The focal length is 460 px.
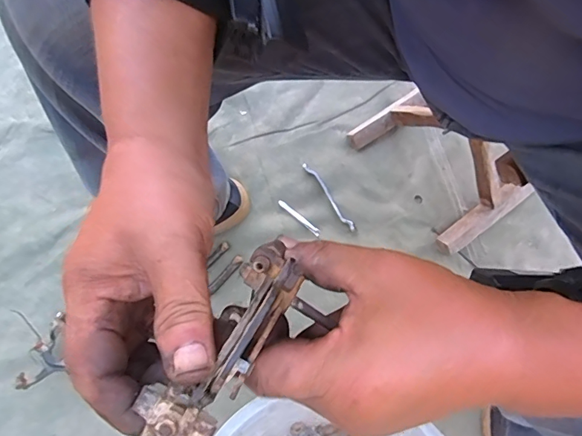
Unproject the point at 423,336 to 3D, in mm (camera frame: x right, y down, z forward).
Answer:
(58, 52, 200)

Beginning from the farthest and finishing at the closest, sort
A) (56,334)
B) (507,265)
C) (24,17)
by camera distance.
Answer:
(507,265) > (56,334) > (24,17)

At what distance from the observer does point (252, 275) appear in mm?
224

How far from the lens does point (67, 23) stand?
0.311 m

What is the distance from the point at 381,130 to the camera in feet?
2.562

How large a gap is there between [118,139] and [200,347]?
110 millimetres

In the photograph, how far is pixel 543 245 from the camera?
2.401ft

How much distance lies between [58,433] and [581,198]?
27.19 inches

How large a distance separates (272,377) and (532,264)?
667 millimetres

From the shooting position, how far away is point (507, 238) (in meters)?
0.739

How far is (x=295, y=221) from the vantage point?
745 mm

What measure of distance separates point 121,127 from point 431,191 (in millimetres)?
622

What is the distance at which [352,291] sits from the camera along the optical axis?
222 millimetres

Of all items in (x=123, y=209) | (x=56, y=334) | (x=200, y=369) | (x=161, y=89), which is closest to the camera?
(x=200, y=369)

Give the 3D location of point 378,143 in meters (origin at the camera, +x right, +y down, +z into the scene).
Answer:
(0.150, -0.128, 0.783)

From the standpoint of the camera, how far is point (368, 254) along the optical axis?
0.738 ft

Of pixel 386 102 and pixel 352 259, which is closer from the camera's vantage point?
pixel 352 259

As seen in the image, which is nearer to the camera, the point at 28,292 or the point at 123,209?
the point at 123,209

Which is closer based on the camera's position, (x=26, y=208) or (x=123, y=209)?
(x=123, y=209)

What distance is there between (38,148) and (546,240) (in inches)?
33.24

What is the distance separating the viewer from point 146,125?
0.733 feet

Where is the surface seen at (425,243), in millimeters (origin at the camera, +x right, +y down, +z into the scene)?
(216, 40, 729)

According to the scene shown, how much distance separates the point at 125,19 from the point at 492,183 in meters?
0.616
